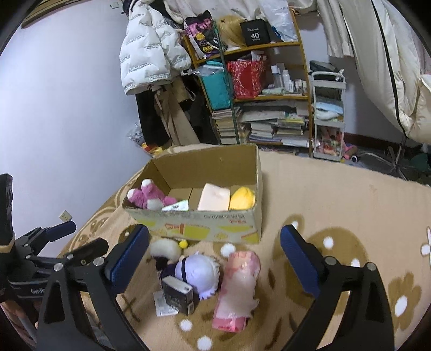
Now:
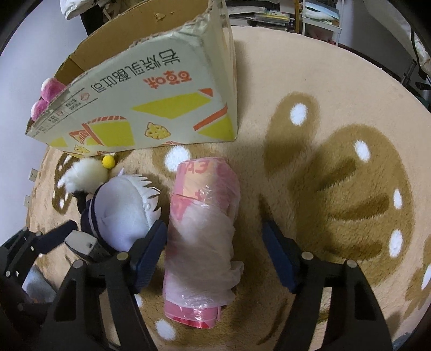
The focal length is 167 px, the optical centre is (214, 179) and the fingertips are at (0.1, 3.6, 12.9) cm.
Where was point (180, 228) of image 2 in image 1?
[229, 281]
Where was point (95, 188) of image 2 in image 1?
[176, 258]
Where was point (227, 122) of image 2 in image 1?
[256, 236]
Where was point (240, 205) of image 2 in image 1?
[259, 273]
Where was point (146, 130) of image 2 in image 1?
[216, 234]
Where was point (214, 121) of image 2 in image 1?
[250, 235]
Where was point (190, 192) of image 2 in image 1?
[236, 266]
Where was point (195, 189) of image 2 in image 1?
[239, 264]
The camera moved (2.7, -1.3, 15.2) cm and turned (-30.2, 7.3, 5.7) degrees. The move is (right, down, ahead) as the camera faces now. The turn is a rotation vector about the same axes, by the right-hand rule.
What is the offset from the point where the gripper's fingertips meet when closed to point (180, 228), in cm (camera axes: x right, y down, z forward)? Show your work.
Match in image 1: (229, 281)
Lens distortion: too large to triangulate
Depth ≈ 11.6 cm
Right of the camera ≈ -2.5 cm
Down from the camera ≈ 3.6 cm
Offset = (right, down, depth) − fingertips = (-2.5, 3.6, 11.6) − (0.1, 3.6, 12.9) = (-2.6, 0.0, -1.3) cm
Between the fingers? maybe
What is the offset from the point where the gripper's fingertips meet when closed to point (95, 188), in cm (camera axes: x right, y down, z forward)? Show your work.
Match in image 1: (176, 258)
Lens distortion: too large to triangulate
Depth ≈ 14.4 cm
Right of the camera ≈ -12.7 cm
Down from the camera ≈ 1.0 cm
Offset = (right, down, depth) − fingertips = (-12.7, 1.0, 14.4) − (0.1, 3.6, 12.9) = (-12.8, -2.6, 1.5) cm
Between the fingers? no
